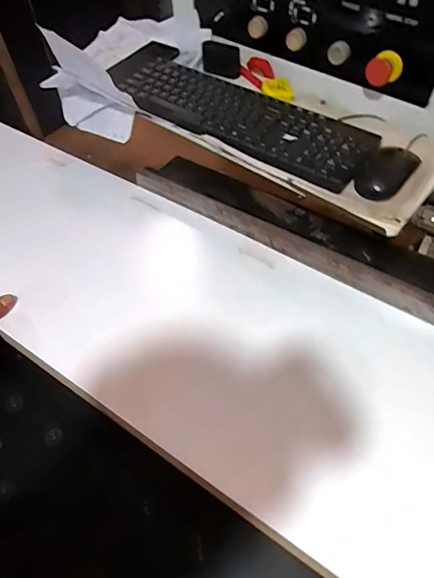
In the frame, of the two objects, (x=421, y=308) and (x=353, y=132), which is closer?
(x=421, y=308)

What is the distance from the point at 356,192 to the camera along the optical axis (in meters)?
0.570

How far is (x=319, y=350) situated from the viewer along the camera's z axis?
54.8 cm

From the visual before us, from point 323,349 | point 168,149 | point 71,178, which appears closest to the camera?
point 323,349

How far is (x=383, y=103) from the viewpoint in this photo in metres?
0.671

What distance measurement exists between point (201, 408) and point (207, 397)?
0.015m

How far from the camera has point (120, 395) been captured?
0.509 m

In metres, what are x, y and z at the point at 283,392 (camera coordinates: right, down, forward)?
(0.081, 0.127, 0.517)

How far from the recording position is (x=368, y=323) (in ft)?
1.840

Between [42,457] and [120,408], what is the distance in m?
0.110

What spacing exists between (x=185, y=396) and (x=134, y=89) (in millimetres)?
517

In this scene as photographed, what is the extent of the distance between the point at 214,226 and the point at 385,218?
0.826 ft

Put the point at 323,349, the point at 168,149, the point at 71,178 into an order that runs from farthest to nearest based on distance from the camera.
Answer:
the point at 71,178 → the point at 168,149 → the point at 323,349

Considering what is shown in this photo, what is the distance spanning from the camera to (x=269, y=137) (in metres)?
0.622

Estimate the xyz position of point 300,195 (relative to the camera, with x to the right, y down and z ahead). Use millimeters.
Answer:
(116, -129, 583)

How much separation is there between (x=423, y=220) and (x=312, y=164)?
93.5cm

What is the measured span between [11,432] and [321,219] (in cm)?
49.8

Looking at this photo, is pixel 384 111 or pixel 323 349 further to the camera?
pixel 384 111

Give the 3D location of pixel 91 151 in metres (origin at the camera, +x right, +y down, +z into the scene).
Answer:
(-0.225, -0.247, 0.756)

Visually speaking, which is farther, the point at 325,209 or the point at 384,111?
the point at 384,111

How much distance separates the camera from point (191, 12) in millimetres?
833

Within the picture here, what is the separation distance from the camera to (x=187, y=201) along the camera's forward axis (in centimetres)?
67.4

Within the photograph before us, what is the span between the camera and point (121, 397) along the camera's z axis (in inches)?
19.94
